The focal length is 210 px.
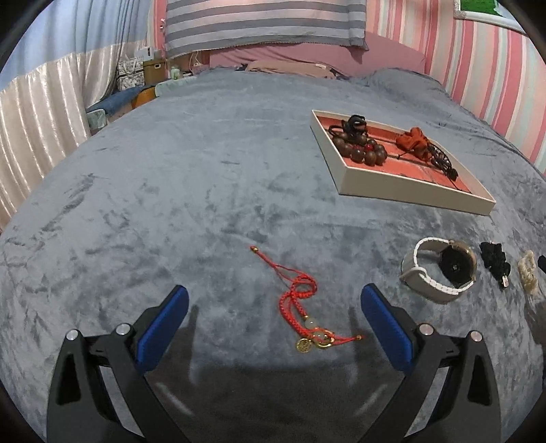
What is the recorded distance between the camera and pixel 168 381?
89mm

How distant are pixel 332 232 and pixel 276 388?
0.134m

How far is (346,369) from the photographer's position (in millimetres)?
102

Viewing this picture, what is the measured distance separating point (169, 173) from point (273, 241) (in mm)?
166

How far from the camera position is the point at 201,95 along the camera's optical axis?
586mm

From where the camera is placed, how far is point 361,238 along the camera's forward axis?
0.178 metres

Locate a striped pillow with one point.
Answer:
(266,24)

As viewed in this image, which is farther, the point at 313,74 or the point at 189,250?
the point at 313,74

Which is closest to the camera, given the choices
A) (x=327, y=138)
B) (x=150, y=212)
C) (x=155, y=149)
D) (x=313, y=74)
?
(x=150, y=212)

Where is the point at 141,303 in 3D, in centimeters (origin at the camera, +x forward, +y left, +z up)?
(12.3, 9.6, -5.8)

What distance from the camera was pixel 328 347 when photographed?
114 mm

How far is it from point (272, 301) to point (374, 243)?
0.104 metres

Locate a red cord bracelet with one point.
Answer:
[300,303]

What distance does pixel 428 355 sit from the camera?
0.156ft

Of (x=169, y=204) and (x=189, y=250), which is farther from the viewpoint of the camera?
(x=169, y=204)

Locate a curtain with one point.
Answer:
(37, 112)

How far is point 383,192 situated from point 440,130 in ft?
2.400

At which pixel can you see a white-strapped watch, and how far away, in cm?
(440,269), 15.5 cm

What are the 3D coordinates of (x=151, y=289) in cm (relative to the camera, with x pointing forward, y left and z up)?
(13.3, 9.2, -4.9)

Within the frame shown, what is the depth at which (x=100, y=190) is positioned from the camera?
210mm

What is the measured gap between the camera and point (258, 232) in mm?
177
